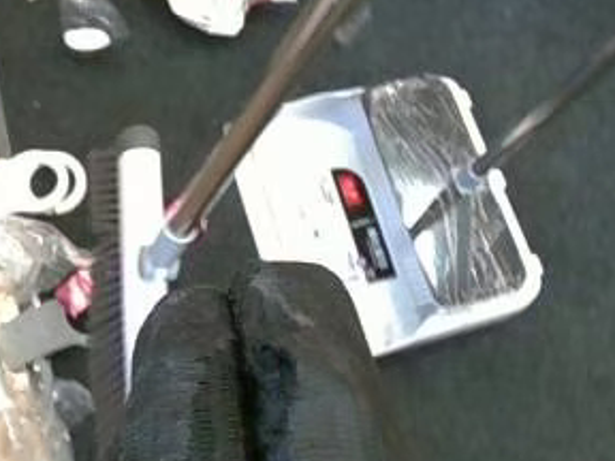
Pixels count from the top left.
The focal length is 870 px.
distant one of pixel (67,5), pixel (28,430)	Pixel (67,5).
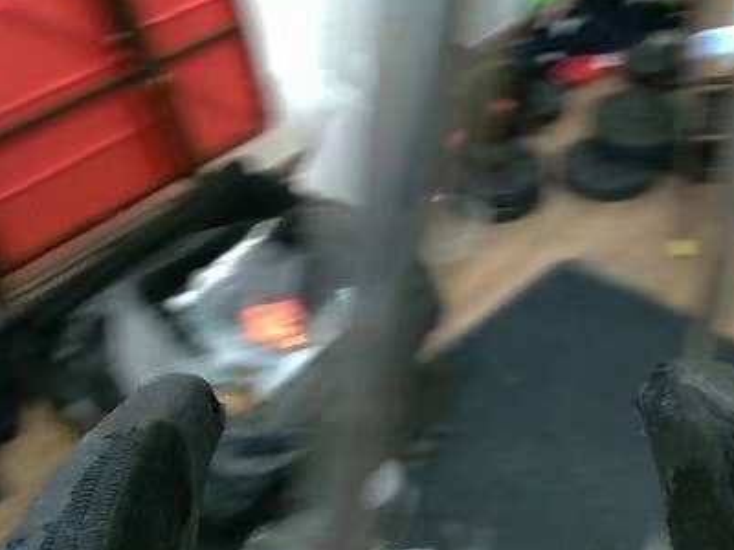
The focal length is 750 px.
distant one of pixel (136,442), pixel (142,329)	Pixel (142,329).
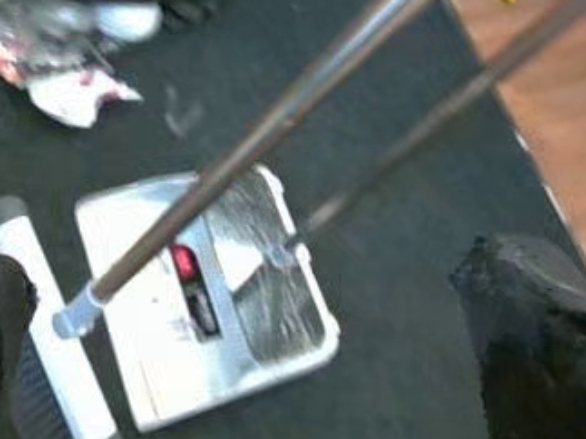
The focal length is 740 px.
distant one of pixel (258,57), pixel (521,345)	Pixel (258,57).
